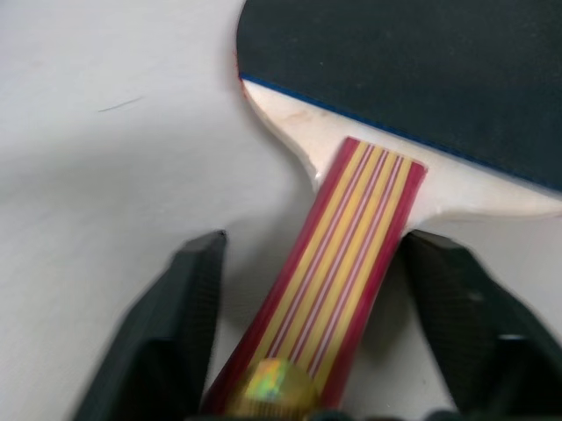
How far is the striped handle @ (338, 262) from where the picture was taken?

8.7 centimetres or so.

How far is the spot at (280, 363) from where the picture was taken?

7.4 centimetres or so.

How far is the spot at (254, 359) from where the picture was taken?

7.6 centimetres or so.

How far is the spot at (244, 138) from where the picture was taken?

12.6 centimetres or so.

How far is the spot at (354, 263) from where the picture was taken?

8.7 centimetres or so.

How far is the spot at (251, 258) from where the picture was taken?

10.8 centimetres or so.

